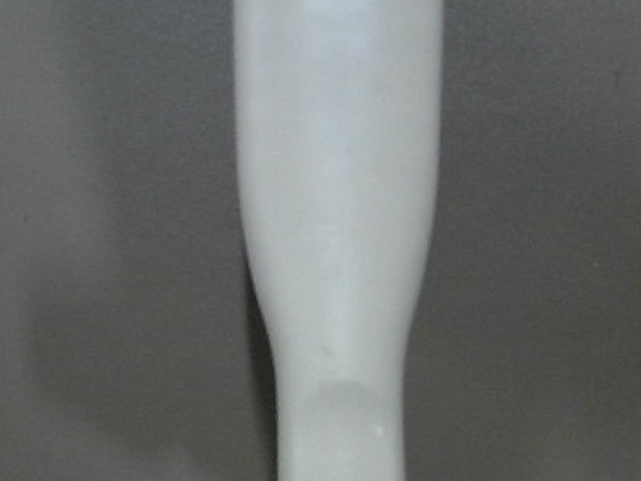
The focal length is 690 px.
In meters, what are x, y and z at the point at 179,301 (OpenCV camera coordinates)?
(-0.041, 0.017, 0.195)

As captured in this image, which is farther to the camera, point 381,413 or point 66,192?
point 66,192

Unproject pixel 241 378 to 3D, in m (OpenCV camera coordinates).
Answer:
(-0.023, 0.040, 0.197)

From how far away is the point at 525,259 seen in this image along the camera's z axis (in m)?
0.198

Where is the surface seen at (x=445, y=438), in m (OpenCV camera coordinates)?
(0.036, 0.058, 0.201)

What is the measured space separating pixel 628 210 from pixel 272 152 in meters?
0.117

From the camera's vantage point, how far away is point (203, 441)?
19.8cm

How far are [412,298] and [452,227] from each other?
0.216 ft

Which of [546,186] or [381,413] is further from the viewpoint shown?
[546,186]

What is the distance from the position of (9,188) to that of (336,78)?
11.1cm

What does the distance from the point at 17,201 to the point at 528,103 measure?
0.145 meters

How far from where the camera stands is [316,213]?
0.418 ft

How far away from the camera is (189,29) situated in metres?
0.190

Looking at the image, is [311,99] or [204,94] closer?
[311,99]

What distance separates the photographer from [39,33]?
0.615ft

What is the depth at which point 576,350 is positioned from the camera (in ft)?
0.659

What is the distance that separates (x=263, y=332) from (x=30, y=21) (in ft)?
0.354

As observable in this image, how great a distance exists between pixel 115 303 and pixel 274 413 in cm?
5.6

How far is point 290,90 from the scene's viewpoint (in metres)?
0.130

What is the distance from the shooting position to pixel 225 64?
19.1cm

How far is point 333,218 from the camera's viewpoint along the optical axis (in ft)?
0.418
